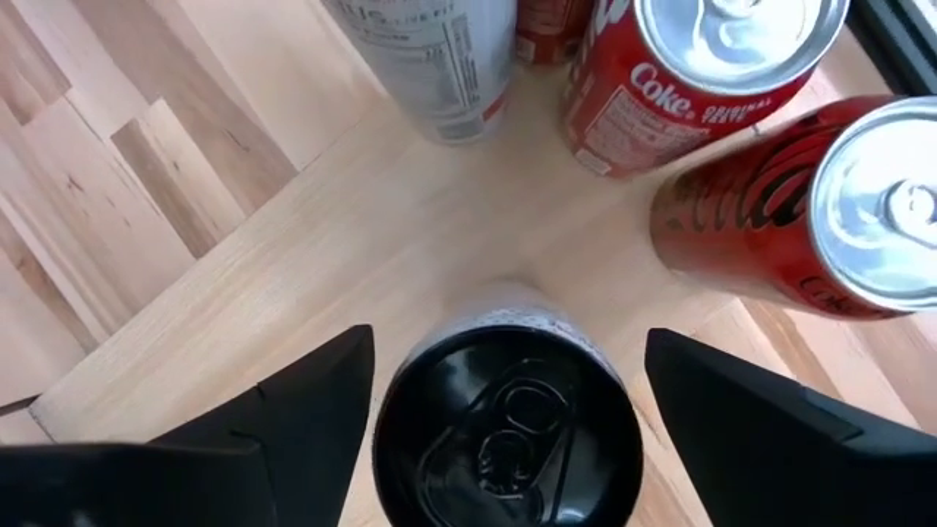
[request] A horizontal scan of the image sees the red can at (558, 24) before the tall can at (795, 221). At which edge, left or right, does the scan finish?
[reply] right
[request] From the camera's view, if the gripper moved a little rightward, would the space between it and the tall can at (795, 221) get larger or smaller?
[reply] smaller
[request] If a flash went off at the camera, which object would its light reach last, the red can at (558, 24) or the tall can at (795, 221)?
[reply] the red can
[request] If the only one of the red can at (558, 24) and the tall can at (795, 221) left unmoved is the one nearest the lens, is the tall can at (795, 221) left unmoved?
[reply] yes
